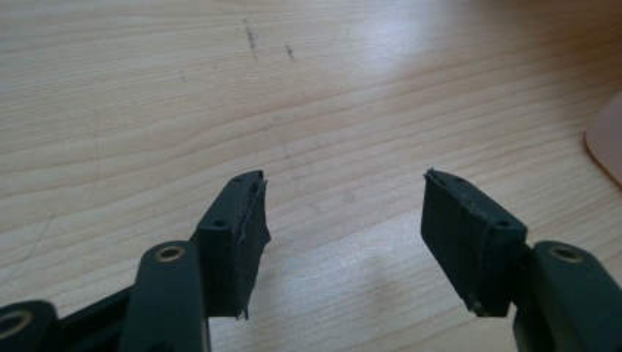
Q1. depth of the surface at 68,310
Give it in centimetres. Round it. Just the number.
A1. 12

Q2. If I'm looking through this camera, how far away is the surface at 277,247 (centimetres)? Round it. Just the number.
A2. 13

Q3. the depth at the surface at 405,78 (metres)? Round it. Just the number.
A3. 0.19

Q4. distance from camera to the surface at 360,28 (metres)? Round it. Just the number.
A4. 0.21

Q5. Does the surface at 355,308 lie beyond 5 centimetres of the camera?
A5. yes

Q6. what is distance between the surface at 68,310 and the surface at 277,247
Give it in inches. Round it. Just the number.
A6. 3

